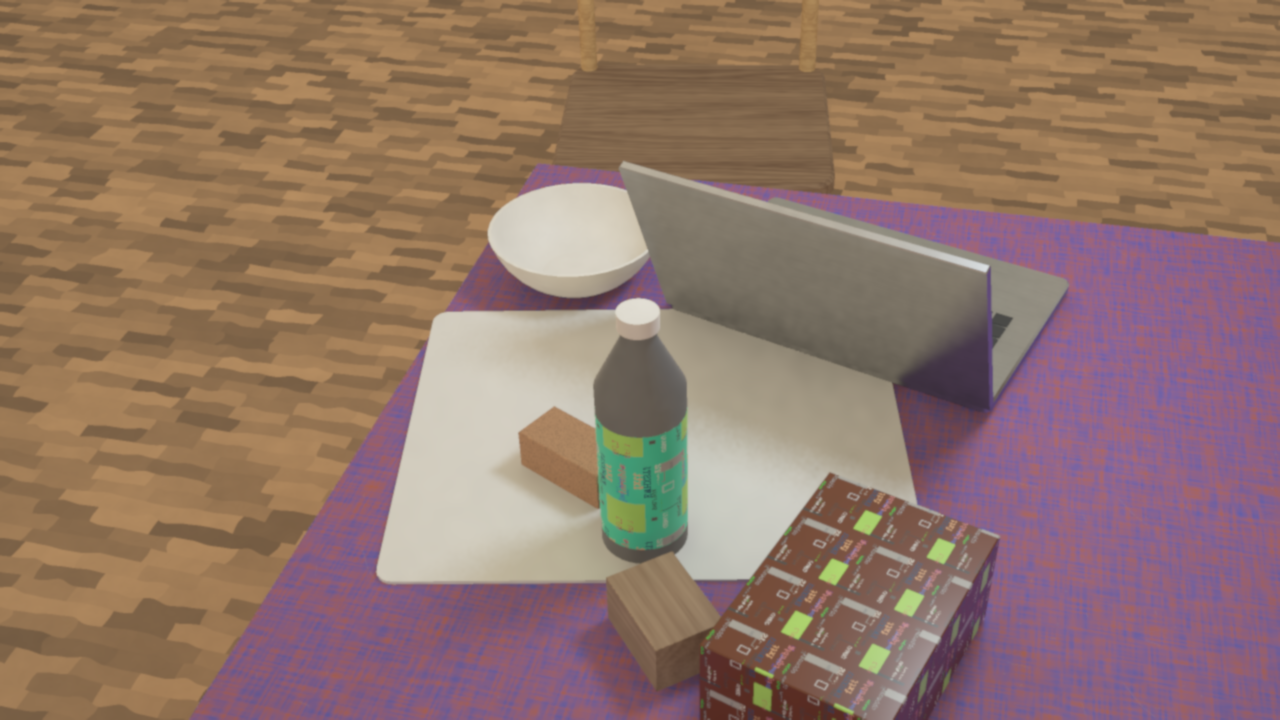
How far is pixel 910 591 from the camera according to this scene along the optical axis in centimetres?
89.7

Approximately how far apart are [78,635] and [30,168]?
1.499 meters

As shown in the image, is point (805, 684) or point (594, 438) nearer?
point (805, 684)

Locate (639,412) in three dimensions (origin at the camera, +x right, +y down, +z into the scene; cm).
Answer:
(0.0, 3.6, 94.5)

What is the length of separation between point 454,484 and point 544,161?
2052 millimetres

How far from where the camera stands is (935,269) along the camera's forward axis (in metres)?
1.023

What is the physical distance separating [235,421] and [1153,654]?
1.786 metres

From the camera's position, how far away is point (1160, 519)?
3.483 ft

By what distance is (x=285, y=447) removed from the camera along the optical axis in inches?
91.86

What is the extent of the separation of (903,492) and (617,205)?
1.476 feet

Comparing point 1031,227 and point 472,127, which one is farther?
point 472,127

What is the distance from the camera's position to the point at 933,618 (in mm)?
878

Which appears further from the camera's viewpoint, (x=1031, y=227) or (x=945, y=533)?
(x=1031, y=227)

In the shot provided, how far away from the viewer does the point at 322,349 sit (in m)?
2.550

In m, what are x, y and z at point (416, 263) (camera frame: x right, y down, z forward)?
(-0.450, -0.194, 2.771)

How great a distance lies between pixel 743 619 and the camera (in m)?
0.881

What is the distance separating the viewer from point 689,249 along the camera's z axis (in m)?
1.184
